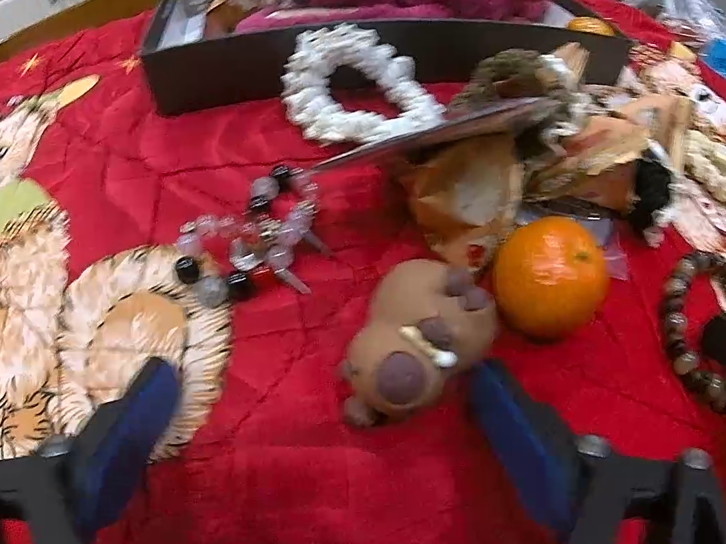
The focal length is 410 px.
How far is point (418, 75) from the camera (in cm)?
20.4
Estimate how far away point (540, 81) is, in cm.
15.0
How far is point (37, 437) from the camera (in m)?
0.097
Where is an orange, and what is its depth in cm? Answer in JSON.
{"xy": [550, 276], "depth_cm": 10.4}
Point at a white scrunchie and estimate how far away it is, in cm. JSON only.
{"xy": [359, 91], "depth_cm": 19.4}
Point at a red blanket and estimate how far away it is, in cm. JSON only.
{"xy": [305, 531], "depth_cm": 8.7}
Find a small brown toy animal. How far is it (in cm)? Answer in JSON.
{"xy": [416, 351], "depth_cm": 9.5}
